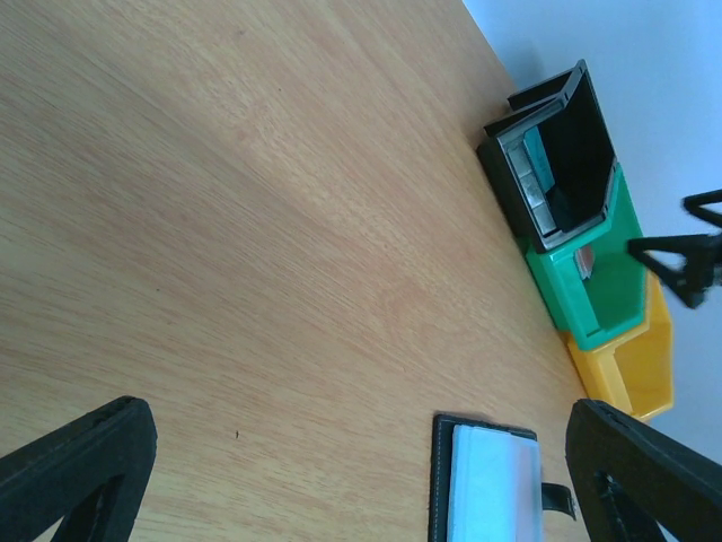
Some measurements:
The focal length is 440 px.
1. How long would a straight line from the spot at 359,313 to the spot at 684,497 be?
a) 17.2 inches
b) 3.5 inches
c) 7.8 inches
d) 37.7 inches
c) 7.8 inches
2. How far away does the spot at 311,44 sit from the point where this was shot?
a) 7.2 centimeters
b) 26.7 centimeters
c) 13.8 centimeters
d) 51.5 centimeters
b) 26.7 centimeters
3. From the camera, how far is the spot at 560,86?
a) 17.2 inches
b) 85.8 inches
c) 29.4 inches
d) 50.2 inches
a) 17.2 inches
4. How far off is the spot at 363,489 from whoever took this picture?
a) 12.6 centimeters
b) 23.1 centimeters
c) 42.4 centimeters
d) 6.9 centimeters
b) 23.1 centimeters
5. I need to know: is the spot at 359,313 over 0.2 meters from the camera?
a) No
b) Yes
b) Yes
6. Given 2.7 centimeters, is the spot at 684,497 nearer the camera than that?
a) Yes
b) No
b) No
